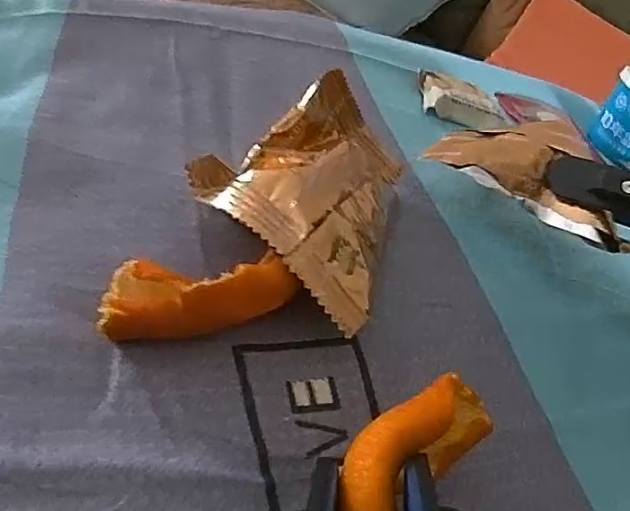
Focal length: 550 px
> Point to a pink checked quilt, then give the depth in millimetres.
Not in the image.
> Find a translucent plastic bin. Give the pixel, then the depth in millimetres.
No translucent plastic bin in view.
